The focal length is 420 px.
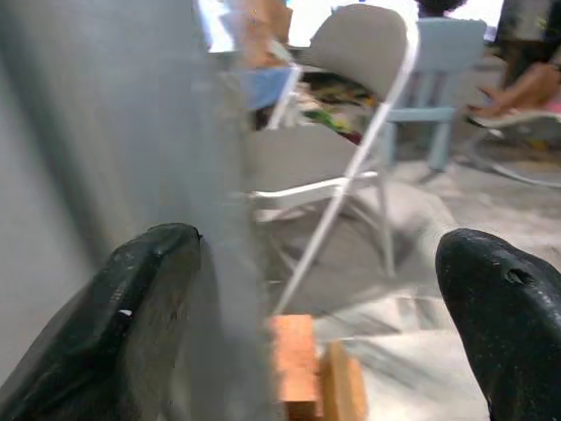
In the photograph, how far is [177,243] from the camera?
91 millimetres

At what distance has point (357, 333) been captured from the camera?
102.4 cm

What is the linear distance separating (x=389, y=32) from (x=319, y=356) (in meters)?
0.763

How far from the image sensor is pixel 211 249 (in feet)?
0.349

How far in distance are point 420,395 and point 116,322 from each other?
979 mm

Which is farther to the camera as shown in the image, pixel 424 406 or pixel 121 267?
pixel 424 406

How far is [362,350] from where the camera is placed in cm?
98.5

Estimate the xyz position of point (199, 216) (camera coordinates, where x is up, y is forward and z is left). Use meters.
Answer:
(-0.002, 0.113, 0.022)

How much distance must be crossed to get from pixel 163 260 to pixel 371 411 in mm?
928

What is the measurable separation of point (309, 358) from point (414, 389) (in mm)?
289

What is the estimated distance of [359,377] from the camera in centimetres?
93.1

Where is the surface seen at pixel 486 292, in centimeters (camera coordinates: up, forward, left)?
(-1.6, 7.9, -4.0)

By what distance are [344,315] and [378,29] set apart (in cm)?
70.3

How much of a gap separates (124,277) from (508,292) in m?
0.068

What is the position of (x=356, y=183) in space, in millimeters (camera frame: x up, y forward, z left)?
(62, 962, -177)

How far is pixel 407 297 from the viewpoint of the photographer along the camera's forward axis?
110.5 cm

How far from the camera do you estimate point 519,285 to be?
70 mm

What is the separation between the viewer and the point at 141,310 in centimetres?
6.7

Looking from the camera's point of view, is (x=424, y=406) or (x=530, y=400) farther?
(x=424, y=406)

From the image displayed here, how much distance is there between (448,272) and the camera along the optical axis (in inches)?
3.79
